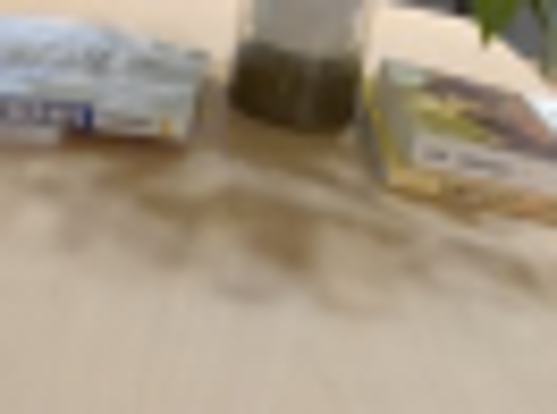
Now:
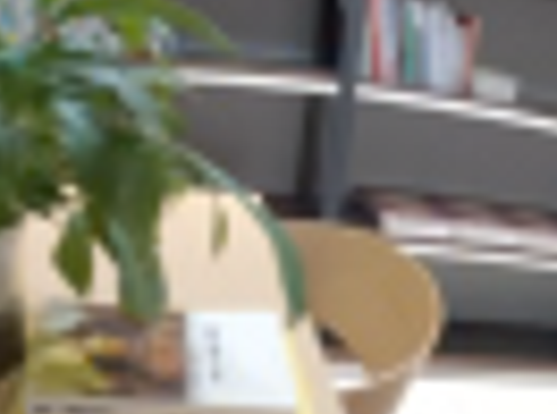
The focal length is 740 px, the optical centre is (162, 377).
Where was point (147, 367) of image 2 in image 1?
[523, 133]
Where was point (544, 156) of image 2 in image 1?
out of view
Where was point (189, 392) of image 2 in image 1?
out of view
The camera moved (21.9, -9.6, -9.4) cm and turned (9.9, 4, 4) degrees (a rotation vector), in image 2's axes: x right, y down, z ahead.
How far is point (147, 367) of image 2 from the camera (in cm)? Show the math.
Same point in image 1: (523, 133)
Lens distortion: too large to triangulate
Depth by eye ≈ 58.1 cm
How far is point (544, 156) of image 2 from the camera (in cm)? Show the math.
Same point in image 1: out of view, so can't triangulate
Depth by eye ≈ 210.0 cm
